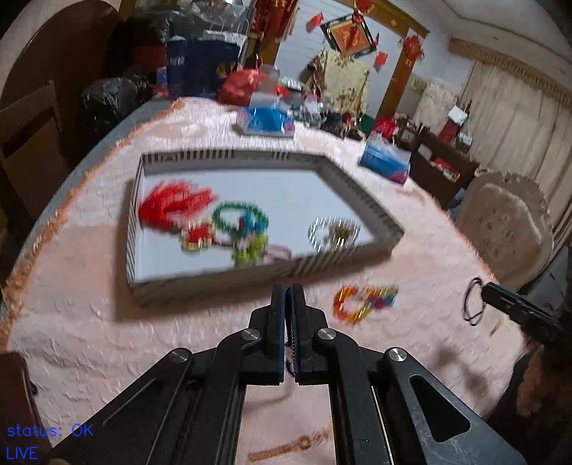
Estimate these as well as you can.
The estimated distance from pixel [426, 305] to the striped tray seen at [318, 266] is 16.2 centimeters.
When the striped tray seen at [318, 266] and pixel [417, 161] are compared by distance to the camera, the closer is the striped tray seen at [318, 266].
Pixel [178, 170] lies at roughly 31.8 centimeters from the camera.
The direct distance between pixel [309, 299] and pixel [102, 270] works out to 21.1 centimeters.
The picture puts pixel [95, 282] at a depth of 15.8 centimeters.
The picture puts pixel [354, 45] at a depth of 221.2 centimeters.
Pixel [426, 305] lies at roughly 24.8 centimeters from the camera.
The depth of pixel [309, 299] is 21.9 centimeters.
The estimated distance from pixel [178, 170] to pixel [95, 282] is 21.6 centimeters.
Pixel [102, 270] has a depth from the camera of 17.0 centimeters.
